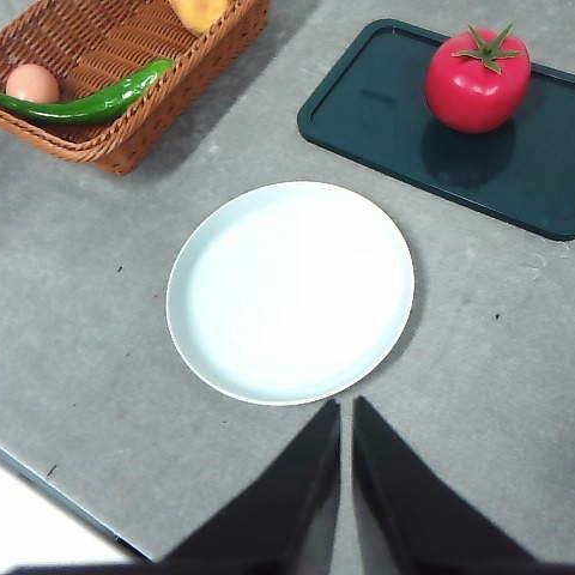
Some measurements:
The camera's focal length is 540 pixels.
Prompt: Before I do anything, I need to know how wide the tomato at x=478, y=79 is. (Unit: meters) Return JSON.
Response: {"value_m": 0.081}

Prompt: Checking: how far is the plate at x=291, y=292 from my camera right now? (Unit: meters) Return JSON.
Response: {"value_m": 0.413}

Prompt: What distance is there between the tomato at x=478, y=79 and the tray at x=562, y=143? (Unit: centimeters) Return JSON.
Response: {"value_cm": 9.6}

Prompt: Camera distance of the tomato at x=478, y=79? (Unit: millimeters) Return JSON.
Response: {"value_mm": 413}

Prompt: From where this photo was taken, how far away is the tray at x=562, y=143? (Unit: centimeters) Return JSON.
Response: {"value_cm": 45.2}

